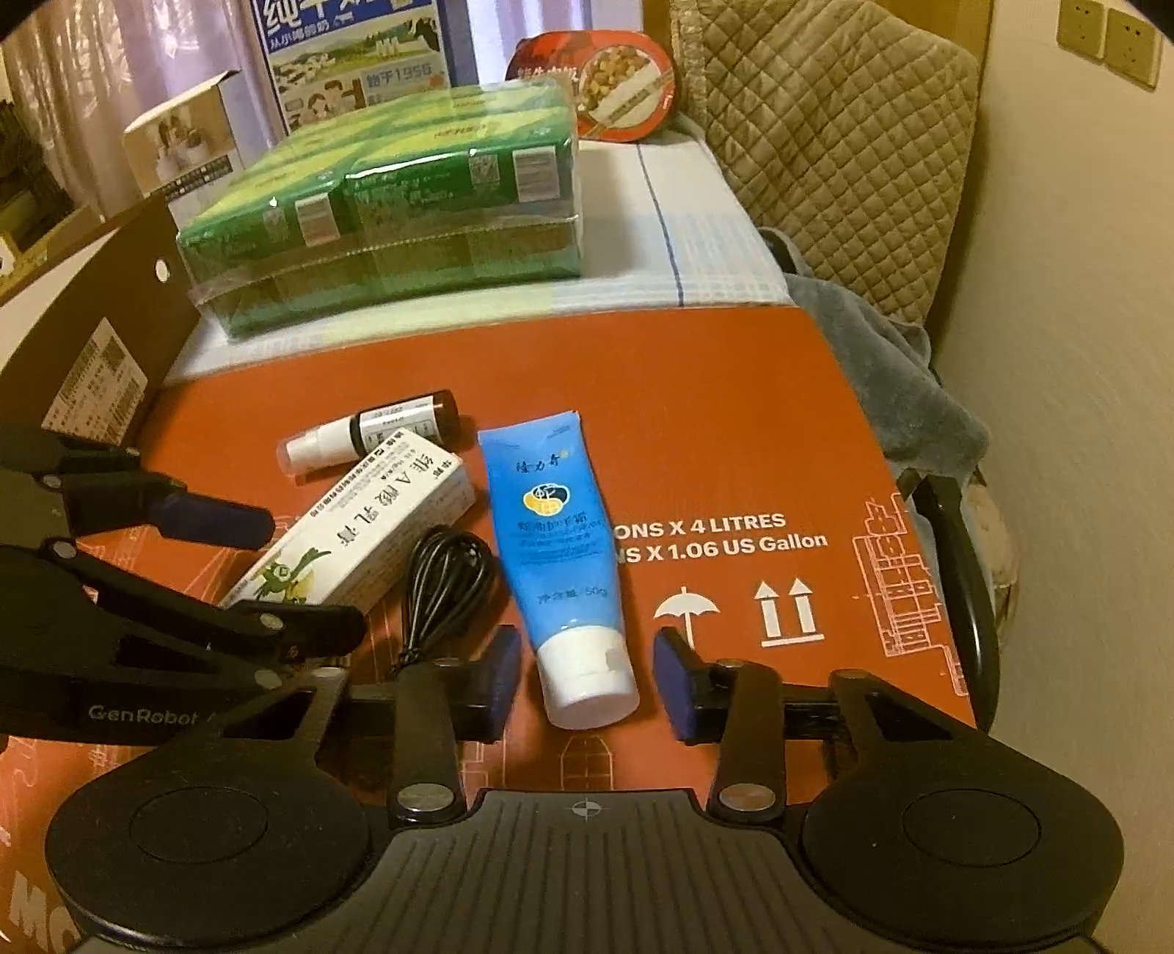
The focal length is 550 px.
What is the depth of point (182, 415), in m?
0.290
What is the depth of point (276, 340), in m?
0.317
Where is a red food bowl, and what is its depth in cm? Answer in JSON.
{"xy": [602, 80], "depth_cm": 44.1}
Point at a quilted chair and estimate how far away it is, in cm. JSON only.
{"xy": [829, 124], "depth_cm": 50.1}
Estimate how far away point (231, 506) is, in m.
0.181
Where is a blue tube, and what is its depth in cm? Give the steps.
Pixel: (551, 543)
Edges: (510, 587), (617, 560)
Size in pixels = √((617 - 510)² + (587 - 560)²) = 110 px
Physical size ≈ 3.8 cm
Distance = focal length · physical size / size in pixels = 550 · 3.8 / 110 = 19.0 cm
